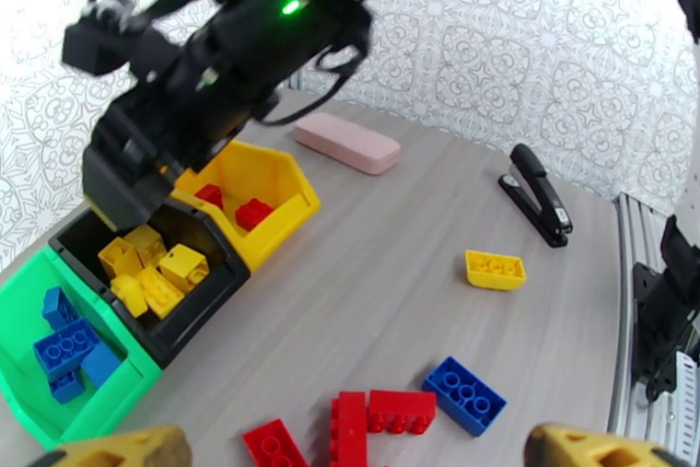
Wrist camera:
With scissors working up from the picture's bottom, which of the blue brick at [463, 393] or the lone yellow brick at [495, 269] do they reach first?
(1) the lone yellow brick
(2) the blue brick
(2)
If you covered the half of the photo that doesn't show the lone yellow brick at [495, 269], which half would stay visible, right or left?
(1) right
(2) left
(1)
